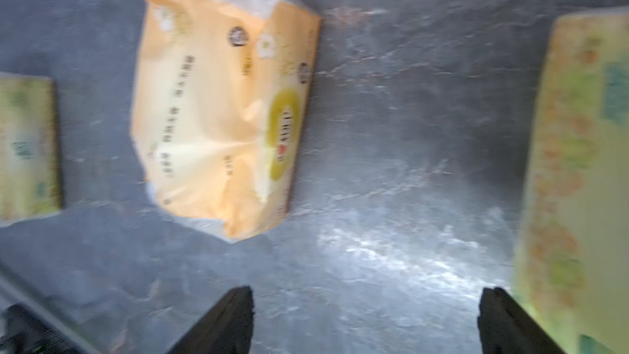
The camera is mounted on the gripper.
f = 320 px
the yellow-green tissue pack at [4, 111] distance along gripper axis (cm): 18.8
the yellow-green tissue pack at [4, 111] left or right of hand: left
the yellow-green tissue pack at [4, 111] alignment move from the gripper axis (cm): 31.6 left, 2.1 down
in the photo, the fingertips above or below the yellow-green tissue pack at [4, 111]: below
